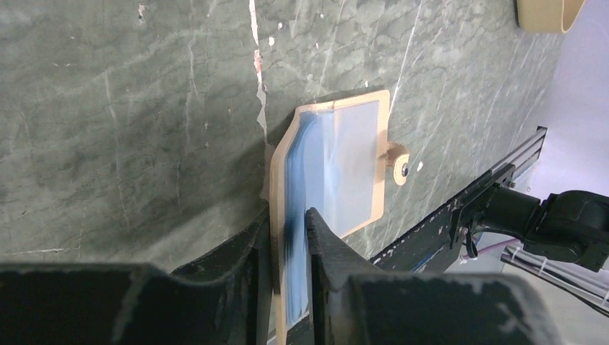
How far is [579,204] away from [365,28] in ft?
1.213

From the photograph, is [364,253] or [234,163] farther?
[364,253]

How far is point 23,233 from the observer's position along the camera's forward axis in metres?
0.110

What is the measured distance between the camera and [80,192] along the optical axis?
0.387 ft

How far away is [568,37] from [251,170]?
2.186 feet

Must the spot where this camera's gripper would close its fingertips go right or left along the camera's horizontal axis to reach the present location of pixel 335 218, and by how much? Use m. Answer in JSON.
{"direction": "right", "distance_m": 0.029}

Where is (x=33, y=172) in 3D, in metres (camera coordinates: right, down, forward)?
(-0.094, -0.001, 0.107)

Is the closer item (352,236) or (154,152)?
(154,152)

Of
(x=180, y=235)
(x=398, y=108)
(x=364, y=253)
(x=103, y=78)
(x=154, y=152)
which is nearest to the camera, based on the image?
(x=103, y=78)

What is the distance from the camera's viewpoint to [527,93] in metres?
0.461

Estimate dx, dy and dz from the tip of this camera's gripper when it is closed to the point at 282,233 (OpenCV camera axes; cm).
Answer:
(-0.3, 0.9, -0.9)

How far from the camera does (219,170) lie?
0.510 ft

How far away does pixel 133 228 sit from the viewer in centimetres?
13.6

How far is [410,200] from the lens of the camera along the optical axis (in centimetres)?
31.1

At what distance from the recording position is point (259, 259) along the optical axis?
0.094m

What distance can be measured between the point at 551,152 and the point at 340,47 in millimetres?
658

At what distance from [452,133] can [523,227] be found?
0.623ft

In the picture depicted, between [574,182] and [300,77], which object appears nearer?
[300,77]

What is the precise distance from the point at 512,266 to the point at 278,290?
834mm

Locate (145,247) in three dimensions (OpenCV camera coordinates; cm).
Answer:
(-7.3, 3.4, 14.2)

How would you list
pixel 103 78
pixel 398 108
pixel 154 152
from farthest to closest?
1. pixel 398 108
2. pixel 154 152
3. pixel 103 78

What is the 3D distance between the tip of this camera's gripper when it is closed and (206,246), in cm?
5.3

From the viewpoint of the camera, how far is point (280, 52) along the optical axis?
157 millimetres

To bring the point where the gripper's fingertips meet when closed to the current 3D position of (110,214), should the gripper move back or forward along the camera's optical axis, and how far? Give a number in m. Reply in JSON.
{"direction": "back", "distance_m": 0.021}

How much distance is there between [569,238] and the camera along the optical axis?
1.191ft

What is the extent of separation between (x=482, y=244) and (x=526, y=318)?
606 mm

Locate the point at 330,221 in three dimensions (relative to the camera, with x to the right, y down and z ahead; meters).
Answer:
(0.019, 0.033, 0.222)
